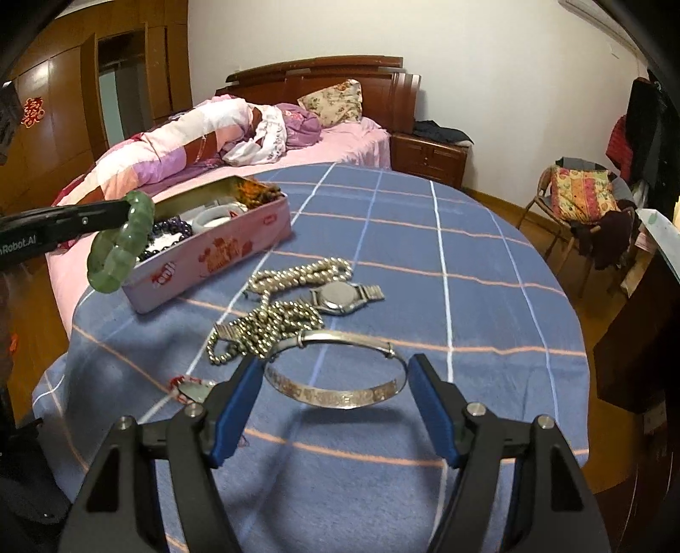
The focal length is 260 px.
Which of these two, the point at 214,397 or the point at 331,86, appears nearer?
the point at 214,397

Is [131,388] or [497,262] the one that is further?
[497,262]

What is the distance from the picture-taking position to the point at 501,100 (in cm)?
120.6

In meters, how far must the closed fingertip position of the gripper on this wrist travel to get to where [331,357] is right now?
0.053

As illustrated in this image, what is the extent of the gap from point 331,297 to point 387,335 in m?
0.056

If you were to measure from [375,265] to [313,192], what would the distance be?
0.609 feet

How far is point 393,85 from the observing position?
137.1 centimetres

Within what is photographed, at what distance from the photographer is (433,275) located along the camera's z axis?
24.1 centimetres

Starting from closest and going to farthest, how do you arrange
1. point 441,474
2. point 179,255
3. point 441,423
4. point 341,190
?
point 441,423
point 441,474
point 179,255
point 341,190

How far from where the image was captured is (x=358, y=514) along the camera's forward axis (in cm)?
9.8

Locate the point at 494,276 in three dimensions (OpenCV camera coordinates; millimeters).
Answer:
(171, -15, 234)

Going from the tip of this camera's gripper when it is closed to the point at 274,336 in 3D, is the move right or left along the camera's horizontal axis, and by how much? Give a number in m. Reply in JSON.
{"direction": "left", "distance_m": 0.042}

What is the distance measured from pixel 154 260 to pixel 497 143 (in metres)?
2.192

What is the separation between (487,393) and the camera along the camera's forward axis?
0.145m

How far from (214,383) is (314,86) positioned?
219.7 centimetres

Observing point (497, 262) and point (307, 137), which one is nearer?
point (497, 262)

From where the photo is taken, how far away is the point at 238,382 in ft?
0.281

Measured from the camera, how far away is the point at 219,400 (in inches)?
2.94

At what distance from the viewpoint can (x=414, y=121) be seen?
1.485 meters

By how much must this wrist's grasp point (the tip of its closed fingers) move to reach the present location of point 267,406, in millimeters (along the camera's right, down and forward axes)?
(-42, 38, 23)

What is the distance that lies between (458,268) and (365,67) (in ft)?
6.599

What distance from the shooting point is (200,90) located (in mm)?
2153

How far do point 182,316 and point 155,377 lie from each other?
67 mm

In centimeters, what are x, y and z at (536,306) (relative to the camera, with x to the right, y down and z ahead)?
(20.2, 1.6, 19.7)

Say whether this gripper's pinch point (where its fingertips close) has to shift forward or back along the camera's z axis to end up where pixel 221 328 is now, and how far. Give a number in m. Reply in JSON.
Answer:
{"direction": "forward", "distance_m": 0.049}

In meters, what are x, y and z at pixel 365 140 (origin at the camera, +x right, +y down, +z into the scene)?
(0.200, -0.882, 1.339)

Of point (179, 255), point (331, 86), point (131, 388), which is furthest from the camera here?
point (331, 86)
